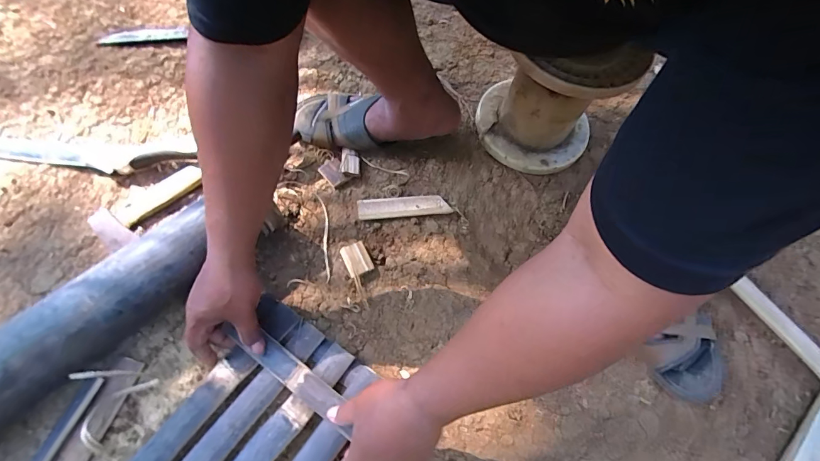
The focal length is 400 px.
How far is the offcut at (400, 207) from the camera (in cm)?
63.2
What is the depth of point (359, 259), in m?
0.58
